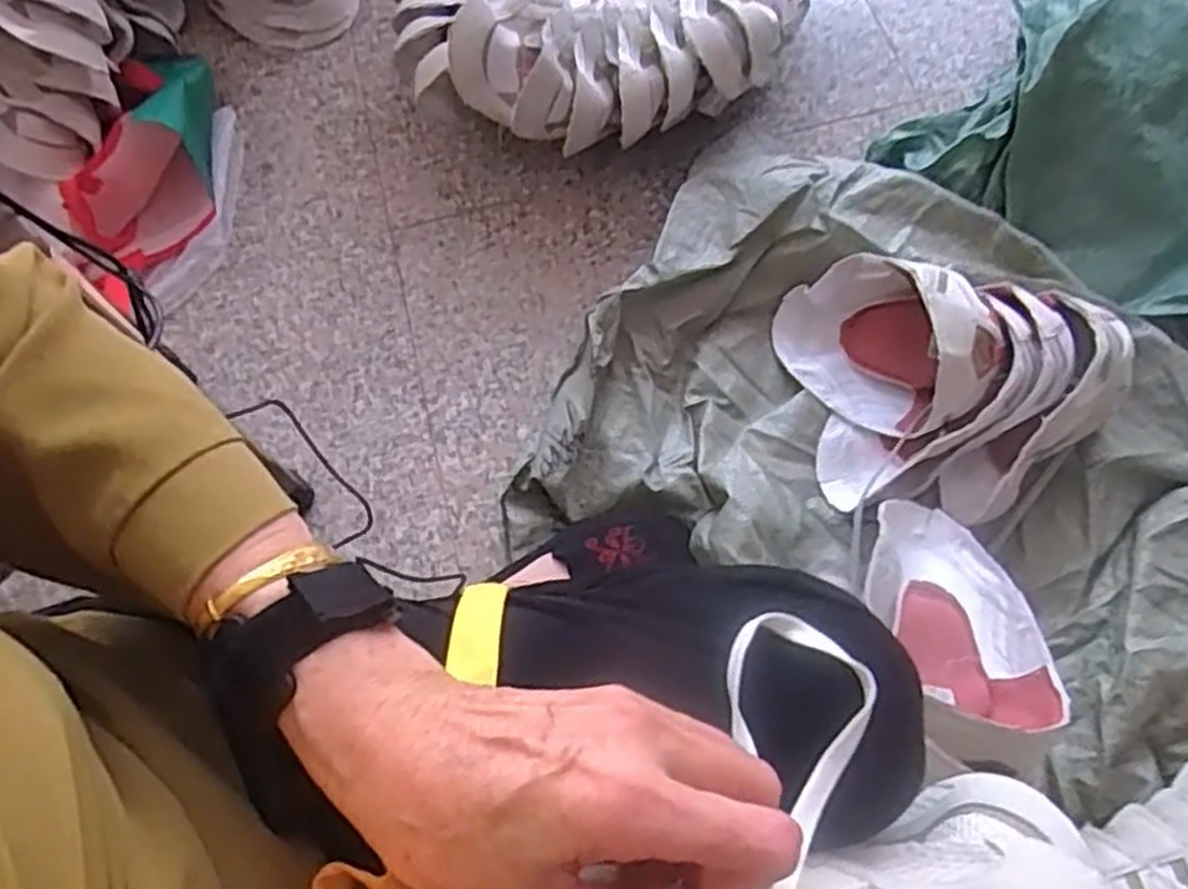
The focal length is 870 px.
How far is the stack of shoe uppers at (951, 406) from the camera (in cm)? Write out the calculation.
Edge pixels: (771, 347), (1133, 347)
True size: about 30.1 cm
Size in the image = 1133 - 771 = 362 px
Depth = focal length * true size / size in the image = 870 * 30.1 / 362 = 72.3 cm
